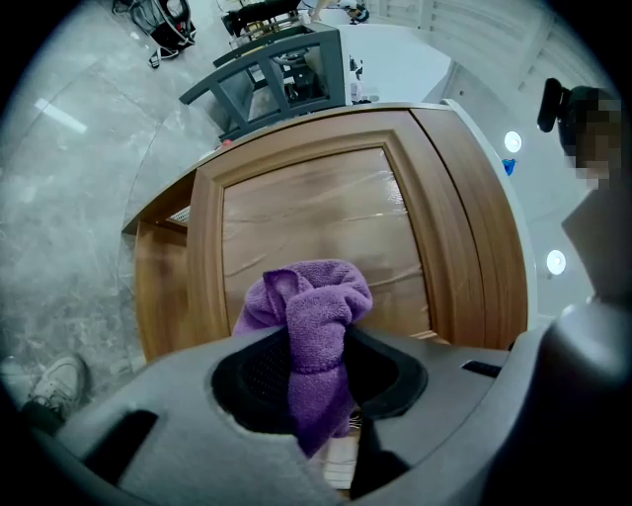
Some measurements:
Less than 0.2 metres between the lens and the wooden cabinet door @ (316,217)?
A: Yes
B: No

A

Given the spot at (288,141) and the purple cloth @ (311,321), return the one farther from the camera.
A: the purple cloth @ (311,321)
B: the spot at (288,141)

B

How far away from the viewer does the spot at (375,238) sit?
A: 0.110 metres
B: 0.185 metres

A

Quick one: the spot at (313,144) or the spot at (338,383), which is farther out from the camera?
A: the spot at (313,144)
B: the spot at (338,383)

A

Along the viewing direction, how far away is the spot at (222,307)?
A: 0.193 metres
B: 0.124 metres

B

For the spot at (242,192) and the spot at (279,364), how much farther from the camera is the first?
A: 0.068 metres
B: 0.201 metres
C: 0.117 metres

A

how far between the wooden cabinet door @ (316,217) and the purple cloth @ (311,321)
A: 0.079 metres
B: 0.009 metres
C: 0.038 metres
D: 0.018 metres

A

